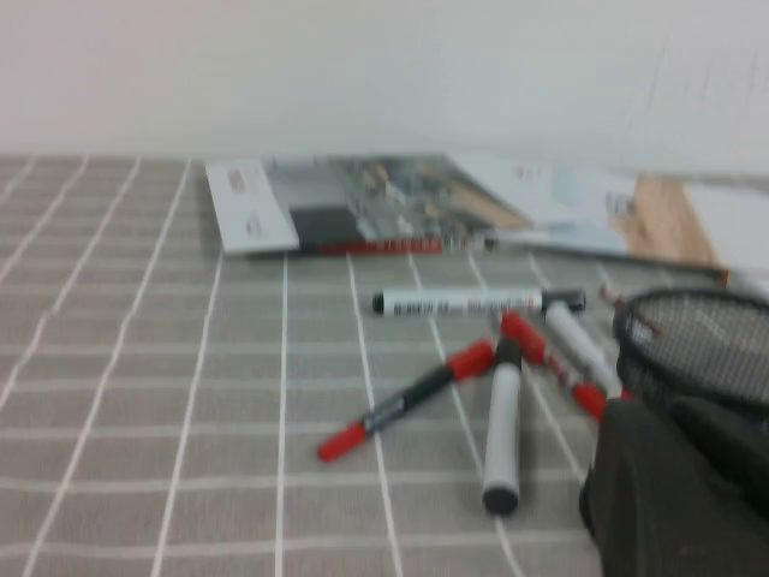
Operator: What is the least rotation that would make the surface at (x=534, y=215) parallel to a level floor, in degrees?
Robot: 1°
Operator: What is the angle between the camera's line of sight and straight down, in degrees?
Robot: 62°
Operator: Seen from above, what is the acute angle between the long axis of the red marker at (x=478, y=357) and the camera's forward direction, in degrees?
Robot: 43°
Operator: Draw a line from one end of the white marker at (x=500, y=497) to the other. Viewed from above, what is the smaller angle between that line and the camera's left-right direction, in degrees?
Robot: 80°
